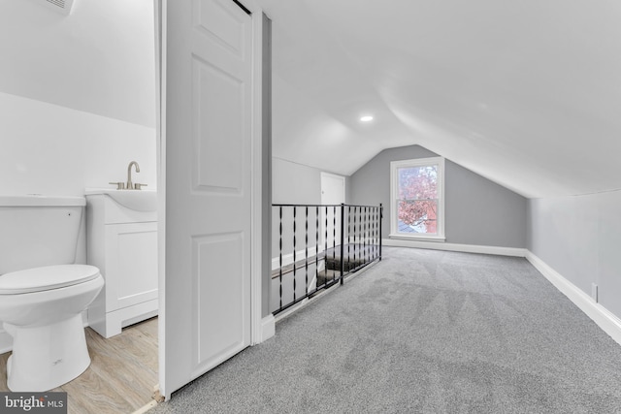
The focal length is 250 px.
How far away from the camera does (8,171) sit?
1540mm

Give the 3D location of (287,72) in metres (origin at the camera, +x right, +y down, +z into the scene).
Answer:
(-0.21, -1.24, 2.28)

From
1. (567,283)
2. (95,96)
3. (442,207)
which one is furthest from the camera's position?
(442,207)

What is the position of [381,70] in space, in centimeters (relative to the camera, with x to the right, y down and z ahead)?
(55, -106, 193)

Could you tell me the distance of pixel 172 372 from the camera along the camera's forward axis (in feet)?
3.61

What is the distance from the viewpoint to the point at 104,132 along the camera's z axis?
1.94m

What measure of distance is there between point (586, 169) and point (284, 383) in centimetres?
221

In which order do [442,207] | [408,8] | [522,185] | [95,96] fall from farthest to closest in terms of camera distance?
[442,207], [522,185], [95,96], [408,8]

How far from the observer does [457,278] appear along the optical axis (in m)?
2.92

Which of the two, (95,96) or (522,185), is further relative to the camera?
(522,185)

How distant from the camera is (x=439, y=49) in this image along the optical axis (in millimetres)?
1255

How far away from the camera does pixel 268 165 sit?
1.65 metres

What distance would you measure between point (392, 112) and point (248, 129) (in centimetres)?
246

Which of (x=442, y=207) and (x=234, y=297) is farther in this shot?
(x=442, y=207)

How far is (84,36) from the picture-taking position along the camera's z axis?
1.54 metres

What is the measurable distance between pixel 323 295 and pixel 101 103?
239 cm

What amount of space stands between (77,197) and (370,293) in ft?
8.25

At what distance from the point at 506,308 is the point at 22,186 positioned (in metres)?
3.64

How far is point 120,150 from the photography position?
2.04 meters

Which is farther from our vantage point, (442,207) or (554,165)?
(442,207)

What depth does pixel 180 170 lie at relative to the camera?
3.75 ft

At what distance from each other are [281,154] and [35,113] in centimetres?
241

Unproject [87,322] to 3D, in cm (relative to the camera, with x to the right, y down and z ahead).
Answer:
(-159, 82, 177)
